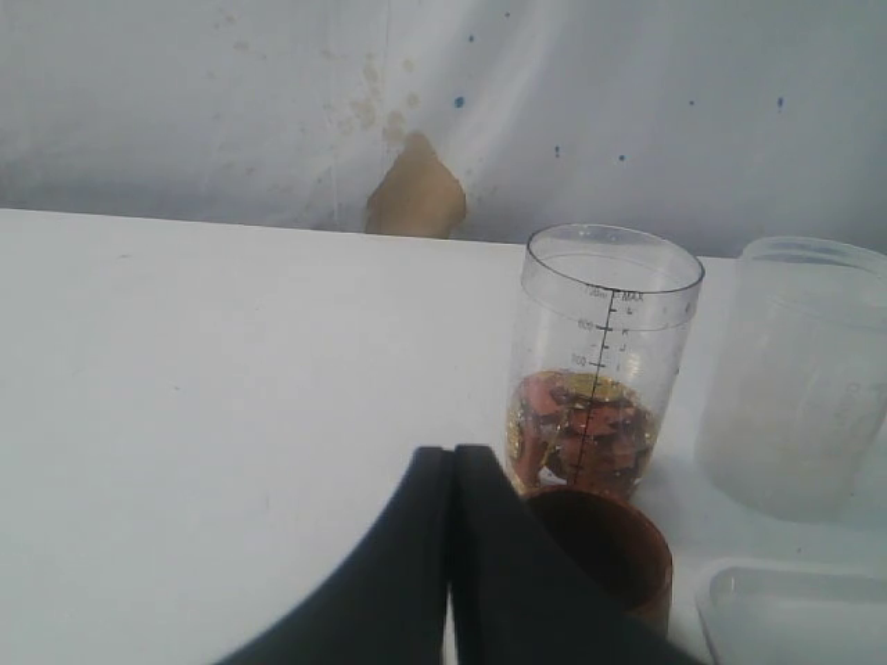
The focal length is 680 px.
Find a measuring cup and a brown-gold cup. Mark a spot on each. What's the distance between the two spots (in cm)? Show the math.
Measuring cup: pixel (599, 360), depth ≈ 31.4 cm
Brown-gold cup: pixel (624, 547), depth ≈ 28.6 cm
Offset across the image ≈ 7.5 cm
Depth offset = 31.4 - 28.6 = 2.8 cm
Distance = √(offset across the image² + depth offset²) = √(7.5² + 2.8²) = 8.0 cm
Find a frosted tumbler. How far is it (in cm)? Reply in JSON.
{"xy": [804, 376], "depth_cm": 35.9}
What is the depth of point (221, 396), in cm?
45.9
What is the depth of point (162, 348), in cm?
50.7
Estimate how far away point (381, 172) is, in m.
0.75
